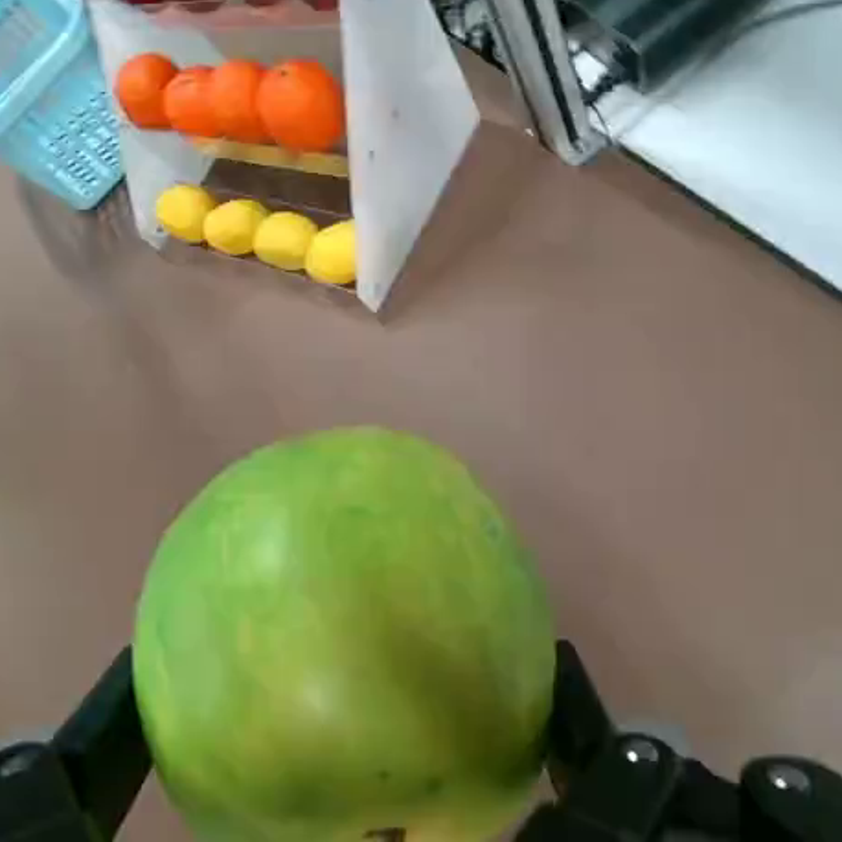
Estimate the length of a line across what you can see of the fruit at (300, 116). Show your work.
True size ≈ 7.3 cm
Endpoints: (300, 59), (300, 149)
Size in pixels = 149 − 59 = 90 px
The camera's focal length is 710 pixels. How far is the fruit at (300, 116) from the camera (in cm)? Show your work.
Depth = focal length × true size ÷ size in pixels = 710 × 7.3 ÷ 90 = 57.6 cm
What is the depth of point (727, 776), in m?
0.42
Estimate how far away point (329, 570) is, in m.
0.11
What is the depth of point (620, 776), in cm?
9.4
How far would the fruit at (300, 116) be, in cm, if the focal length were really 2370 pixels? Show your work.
Depth = focal length × true size ÷ size in pixels = 2370 × 7.3 ÷ 90 = 192.2 cm
